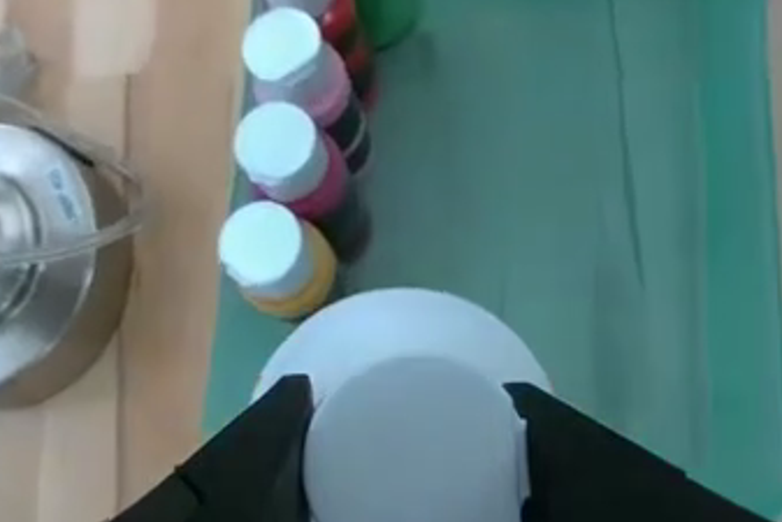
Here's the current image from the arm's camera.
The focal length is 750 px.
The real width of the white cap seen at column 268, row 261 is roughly 0.026 m.
